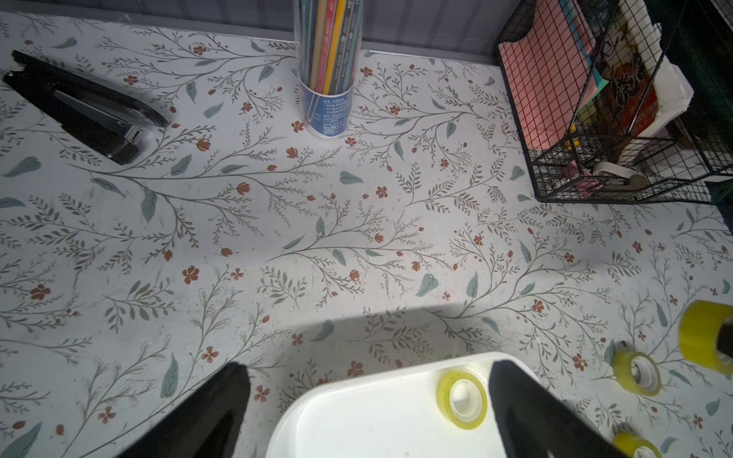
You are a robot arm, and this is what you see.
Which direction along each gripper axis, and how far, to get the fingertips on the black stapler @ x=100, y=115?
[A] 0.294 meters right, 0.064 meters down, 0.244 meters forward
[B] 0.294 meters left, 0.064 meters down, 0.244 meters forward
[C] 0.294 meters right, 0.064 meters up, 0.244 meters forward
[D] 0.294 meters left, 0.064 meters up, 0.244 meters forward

[D] 0.294 meters left, 0.064 meters up, 0.244 meters forward

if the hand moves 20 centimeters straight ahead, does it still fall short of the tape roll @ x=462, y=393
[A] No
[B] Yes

[A] No

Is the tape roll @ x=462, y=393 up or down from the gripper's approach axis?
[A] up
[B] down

[B] down

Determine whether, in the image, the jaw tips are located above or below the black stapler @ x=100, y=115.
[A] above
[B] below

[B] below

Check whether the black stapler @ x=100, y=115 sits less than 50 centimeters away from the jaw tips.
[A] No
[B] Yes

[B] Yes

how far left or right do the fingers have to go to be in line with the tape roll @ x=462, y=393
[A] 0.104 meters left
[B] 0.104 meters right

[B] 0.104 meters right

